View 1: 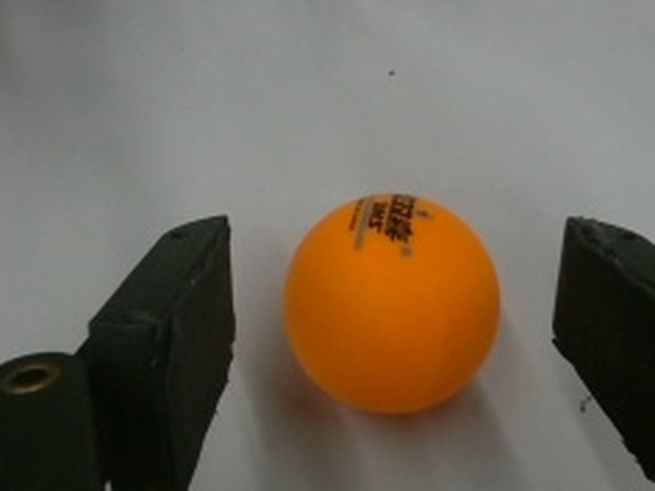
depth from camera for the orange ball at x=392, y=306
Approx. 9.5 cm
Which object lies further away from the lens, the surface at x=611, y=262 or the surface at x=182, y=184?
The surface at x=182, y=184
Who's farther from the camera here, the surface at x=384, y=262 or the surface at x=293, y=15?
The surface at x=293, y=15
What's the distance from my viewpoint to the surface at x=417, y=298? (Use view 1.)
Approx. 9.5 cm
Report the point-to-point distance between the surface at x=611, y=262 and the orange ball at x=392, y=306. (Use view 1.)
Approx. 3.3 cm
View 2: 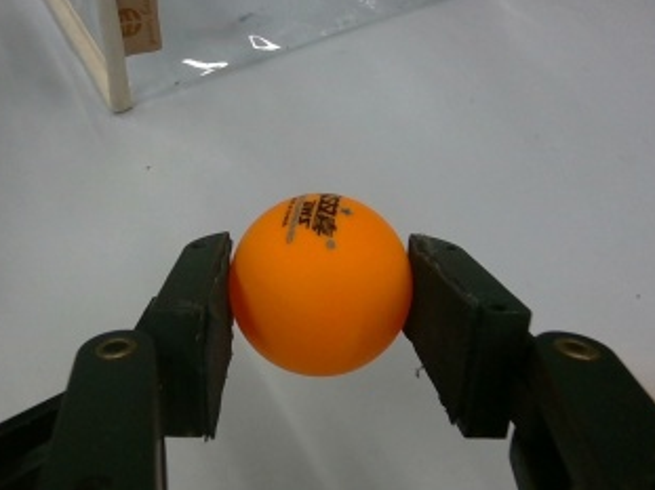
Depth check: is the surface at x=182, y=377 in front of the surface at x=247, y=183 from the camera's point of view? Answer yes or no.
Yes
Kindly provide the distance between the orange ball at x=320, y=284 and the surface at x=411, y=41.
Approx. 23.2 cm
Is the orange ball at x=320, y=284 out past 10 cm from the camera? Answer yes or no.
No
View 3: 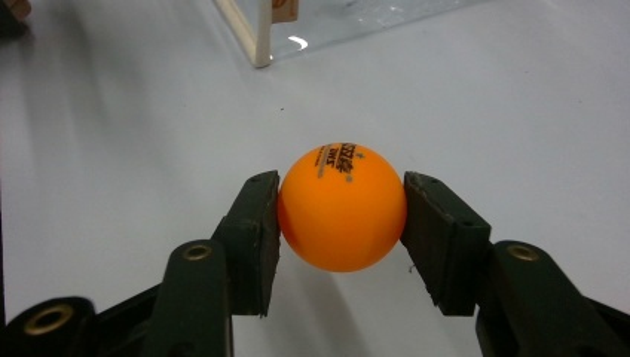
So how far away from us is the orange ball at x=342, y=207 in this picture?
Approx. 7.2 cm
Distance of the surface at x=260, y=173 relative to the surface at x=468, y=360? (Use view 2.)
Approx. 15.2 cm
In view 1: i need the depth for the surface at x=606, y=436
Approx. 12.2 cm
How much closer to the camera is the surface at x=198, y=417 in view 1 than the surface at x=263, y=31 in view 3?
10.3 cm
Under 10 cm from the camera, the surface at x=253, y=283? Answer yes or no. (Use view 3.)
Yes
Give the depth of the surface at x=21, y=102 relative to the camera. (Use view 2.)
Approx. 20.6 cm
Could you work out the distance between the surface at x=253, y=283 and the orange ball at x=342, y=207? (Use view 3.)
Approx. 2.5 cm
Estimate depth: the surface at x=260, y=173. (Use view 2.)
Approx. 20.6 cm
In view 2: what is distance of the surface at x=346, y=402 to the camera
Approx. 16.5 cm
